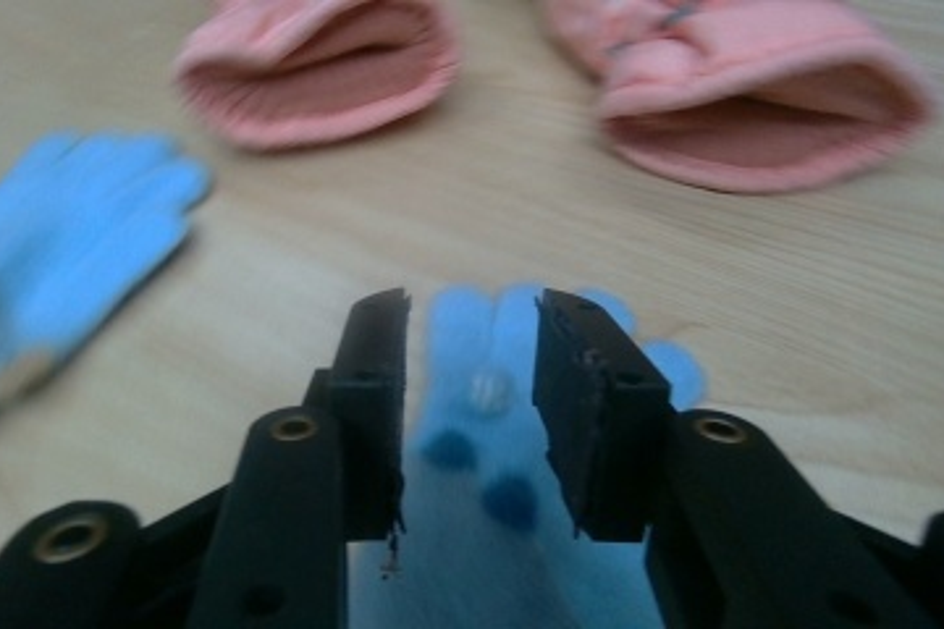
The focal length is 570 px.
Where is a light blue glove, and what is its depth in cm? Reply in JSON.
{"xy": [14, 286], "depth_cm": 17.1}
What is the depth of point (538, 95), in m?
0.235
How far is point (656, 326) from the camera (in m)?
0.169
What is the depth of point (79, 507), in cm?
6.3
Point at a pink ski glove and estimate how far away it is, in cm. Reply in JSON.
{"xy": [302, 72], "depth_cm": 20.1}
